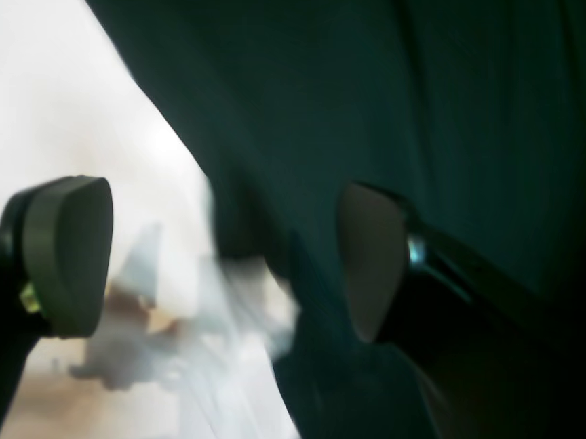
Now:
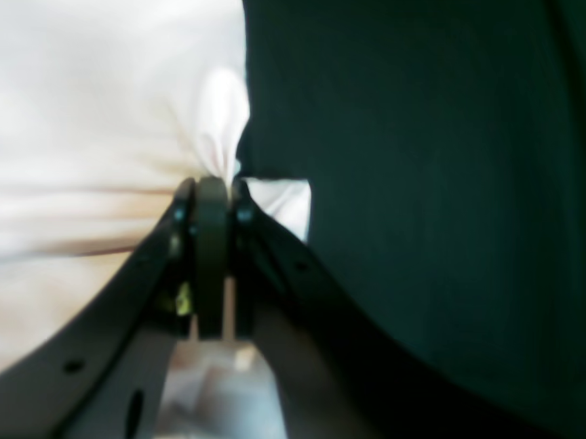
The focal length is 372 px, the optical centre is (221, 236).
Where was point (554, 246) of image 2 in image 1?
[420, 168]
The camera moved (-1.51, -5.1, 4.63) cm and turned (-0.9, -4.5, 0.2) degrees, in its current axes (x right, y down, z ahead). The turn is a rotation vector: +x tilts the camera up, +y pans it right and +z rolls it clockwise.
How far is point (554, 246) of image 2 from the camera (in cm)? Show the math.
Match in image 1: (420, 168)
Lens distortion: small
Without the rotation = (420, 168) rotated by (0.9, 4.5, -0.2) degrees = (460, 158)
Disparity in x = 460 - 554 = -94 px
Pixels from centre = 460 - 221 = 239 px
Depth = (focal length × move right - pixels from centre × move ahead) / disparity = (372 × (-1.51) - 239 × 4.63) / (-94) = (-561.72 - 1106.57) / (-94) = -1668.29 / (-94) = 17.7 cm
